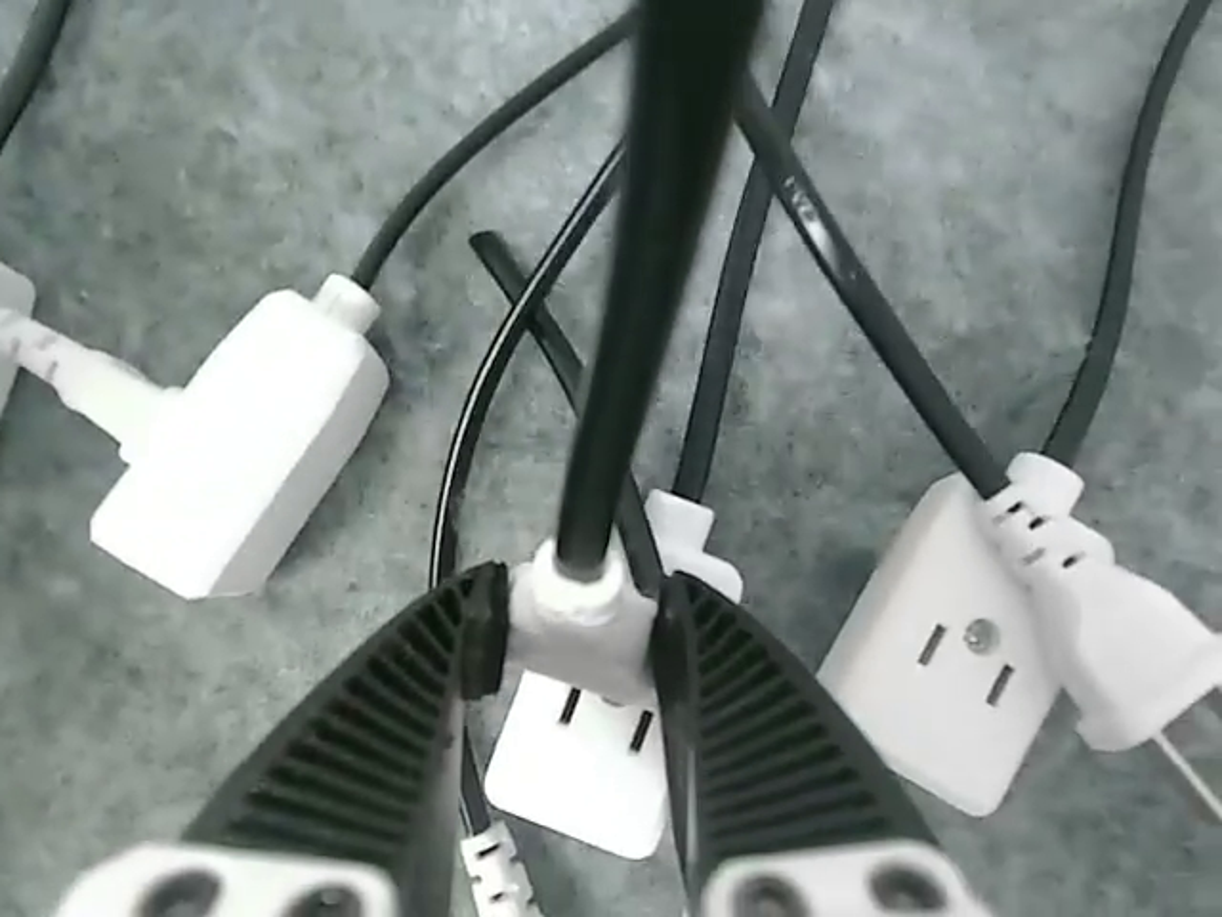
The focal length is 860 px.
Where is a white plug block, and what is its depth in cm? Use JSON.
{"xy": [239, 469], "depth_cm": 13.3}
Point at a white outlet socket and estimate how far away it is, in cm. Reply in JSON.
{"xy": [573, 784], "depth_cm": 13.9}
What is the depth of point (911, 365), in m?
0.140
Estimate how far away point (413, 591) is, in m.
0.158
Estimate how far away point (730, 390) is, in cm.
15.9
